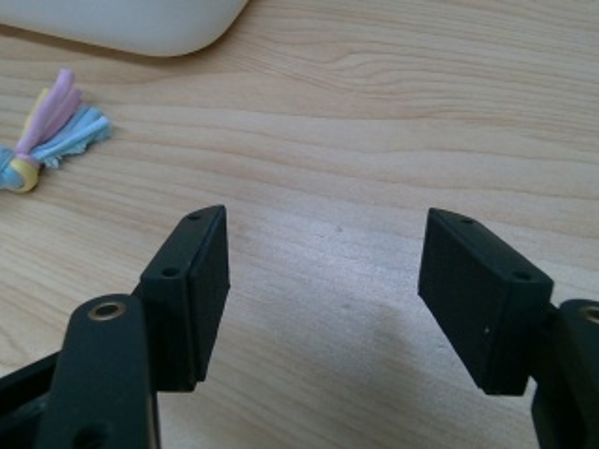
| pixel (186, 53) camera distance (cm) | 17.1 |
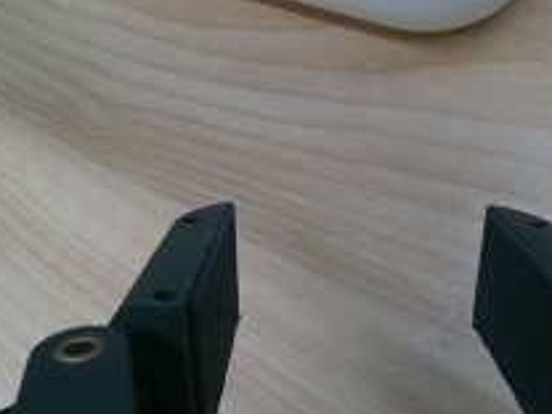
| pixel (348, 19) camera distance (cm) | 18.6 |
